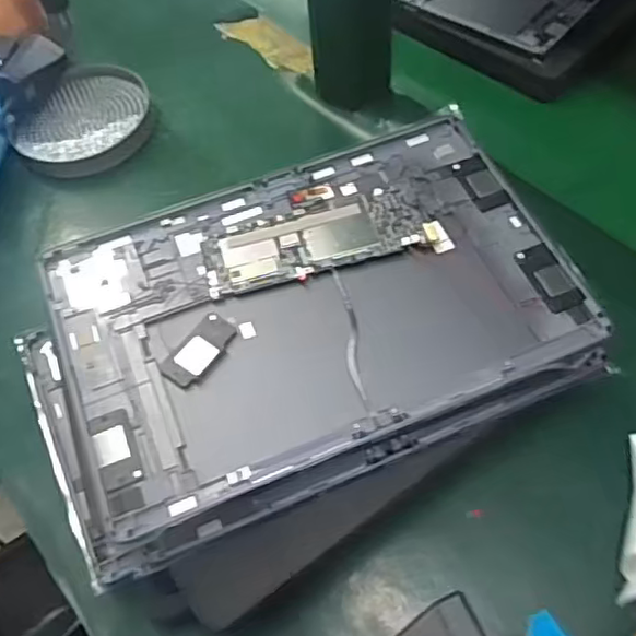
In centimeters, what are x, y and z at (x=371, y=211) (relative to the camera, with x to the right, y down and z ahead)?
(3.0, -5.9, 38.0)

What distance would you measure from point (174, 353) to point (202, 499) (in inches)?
2.98

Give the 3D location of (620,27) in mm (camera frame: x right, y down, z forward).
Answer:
(252, -242, 568)

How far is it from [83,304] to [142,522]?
0.124 metres

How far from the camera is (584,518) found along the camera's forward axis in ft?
1.148

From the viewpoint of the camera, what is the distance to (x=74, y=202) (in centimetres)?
52.4

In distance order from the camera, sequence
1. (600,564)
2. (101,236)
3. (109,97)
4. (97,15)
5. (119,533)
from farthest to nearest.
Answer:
(97,15), (109,97), (101,236), (600,564), (119,533)

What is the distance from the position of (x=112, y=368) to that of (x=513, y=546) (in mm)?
224

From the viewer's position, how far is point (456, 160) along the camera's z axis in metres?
0.399

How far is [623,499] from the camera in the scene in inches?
13.87

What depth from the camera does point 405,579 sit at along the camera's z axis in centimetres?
35.9

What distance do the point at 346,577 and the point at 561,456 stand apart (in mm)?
133

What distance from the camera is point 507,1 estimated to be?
593mm

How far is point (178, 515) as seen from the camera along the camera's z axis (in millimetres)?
300

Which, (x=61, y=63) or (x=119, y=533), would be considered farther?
(x=61, y=63)

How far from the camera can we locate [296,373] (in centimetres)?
33.8

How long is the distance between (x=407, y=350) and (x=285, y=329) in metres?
0.063

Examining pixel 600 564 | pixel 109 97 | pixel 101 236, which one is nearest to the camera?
pixel 600 564

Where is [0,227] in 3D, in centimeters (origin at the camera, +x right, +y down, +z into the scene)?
(-23.7, -6.7, 50.9)

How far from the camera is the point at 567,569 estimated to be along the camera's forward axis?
33.7 centimetres

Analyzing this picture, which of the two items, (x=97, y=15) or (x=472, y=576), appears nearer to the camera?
(x=472, y=576)

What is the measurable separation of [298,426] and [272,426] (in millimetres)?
12

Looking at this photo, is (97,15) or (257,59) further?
(97,15)
